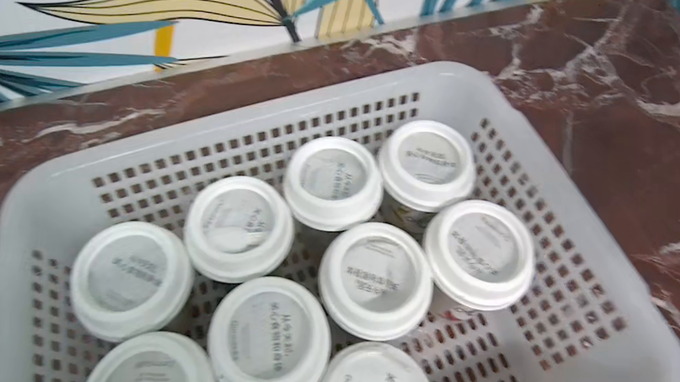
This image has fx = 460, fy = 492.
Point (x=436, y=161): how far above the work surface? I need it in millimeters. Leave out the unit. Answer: 82
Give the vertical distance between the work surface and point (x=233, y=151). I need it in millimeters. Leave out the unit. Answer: 85
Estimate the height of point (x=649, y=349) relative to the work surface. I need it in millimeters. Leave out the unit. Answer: 102
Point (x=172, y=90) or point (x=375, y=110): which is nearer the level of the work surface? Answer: point (x=172, y=90)
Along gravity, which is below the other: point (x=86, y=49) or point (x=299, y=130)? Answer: point (x=86, y=49)
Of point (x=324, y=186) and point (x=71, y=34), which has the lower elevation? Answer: point (x=71, y=34)
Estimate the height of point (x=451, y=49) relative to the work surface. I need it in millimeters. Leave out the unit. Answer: 0
